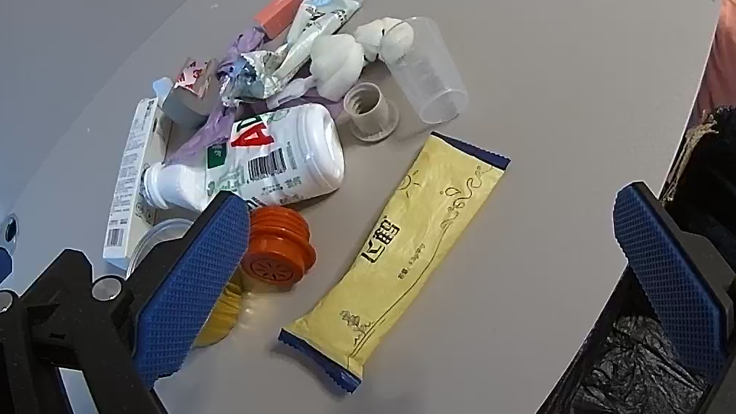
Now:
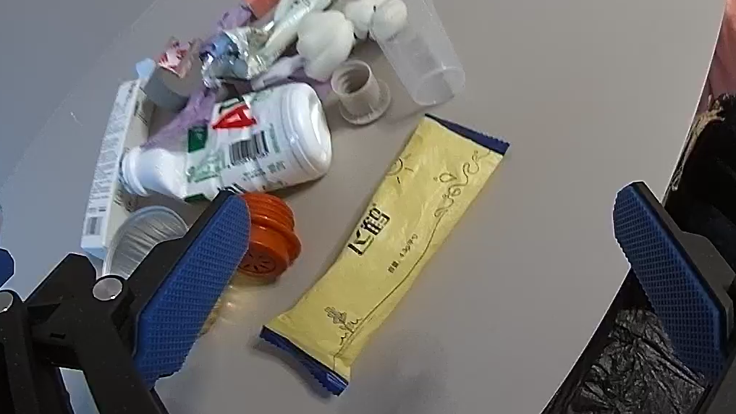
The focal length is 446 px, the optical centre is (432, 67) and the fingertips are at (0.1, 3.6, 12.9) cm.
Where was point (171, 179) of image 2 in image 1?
[191, 193]
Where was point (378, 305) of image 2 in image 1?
[388, 309]
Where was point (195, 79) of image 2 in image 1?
[213, 98]
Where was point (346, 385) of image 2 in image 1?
[359, 383]
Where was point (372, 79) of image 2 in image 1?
[381, 100]
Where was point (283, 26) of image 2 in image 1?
[296, 48]
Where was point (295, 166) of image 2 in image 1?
[310, 181]
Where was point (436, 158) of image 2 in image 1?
[441, 173]
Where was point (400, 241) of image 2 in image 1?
[409, 250]
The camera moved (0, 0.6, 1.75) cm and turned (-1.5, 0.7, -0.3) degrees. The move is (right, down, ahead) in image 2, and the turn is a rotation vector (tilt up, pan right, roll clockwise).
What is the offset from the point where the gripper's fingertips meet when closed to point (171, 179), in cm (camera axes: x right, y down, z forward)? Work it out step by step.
Match in image 1: (191, 193)
Lens distortion: too large to triangulate
Depth: about 22.2 cm
Right of the camera: about -15.3 cm
Down from the camera: about 6.5 cm
Offset = (right, down, depth) - fingertips = (-15.3, 6.5, 22.2) - (0.1, 3.6, 12.9) = (-15.4, 2.9, 9.3) cm
If I closed now, would that point be between the fingertips? no
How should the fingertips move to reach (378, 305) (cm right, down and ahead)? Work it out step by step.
Match in image 1: (388, 309)
Lens distortion: too large to triangulate
Depth: about 17.5 cm
Right of the camera: about -2.4 cm
Down from the camera: about 10.5 cm
Offset = (right, down, depth) - fingertips = (-2.4, 10.5, 17.5) - (0.1, 3.6, 12.9) = (-2.5, 6.9, 4.6) cm
If I closed now, would that point be between the fingertips? no
